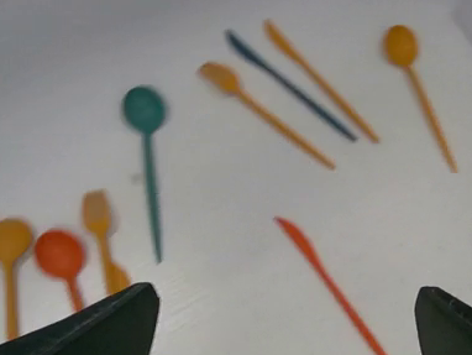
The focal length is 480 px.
From the viewpoint of someone looking back toward the camera, is the orange spoon near (426, 103) left of the dark blue knife near (290, 87)?
Yes.
Dragging the mouse pointer from the orange spoon near (426, 103) to the dark blue knife near (290, 87) in this image, which way would it move, right or left?
Left.
